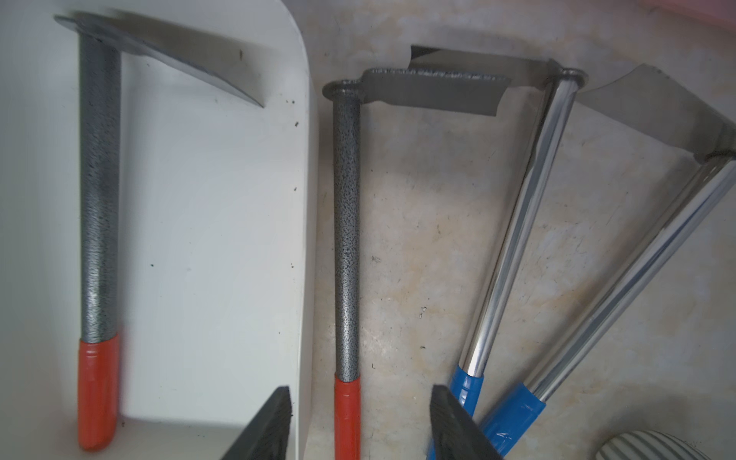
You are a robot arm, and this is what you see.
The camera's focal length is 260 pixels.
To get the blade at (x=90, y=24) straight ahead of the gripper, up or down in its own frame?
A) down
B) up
B)
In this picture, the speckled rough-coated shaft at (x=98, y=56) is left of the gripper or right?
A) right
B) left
B)
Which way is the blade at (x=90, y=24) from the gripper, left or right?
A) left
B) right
A)
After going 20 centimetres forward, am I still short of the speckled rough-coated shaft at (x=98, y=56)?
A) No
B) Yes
A)
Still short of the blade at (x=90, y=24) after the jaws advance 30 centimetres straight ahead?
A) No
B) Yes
A)
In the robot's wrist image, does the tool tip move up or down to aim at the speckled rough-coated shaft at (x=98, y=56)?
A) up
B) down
A)
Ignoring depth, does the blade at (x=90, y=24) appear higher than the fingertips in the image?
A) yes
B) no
A)
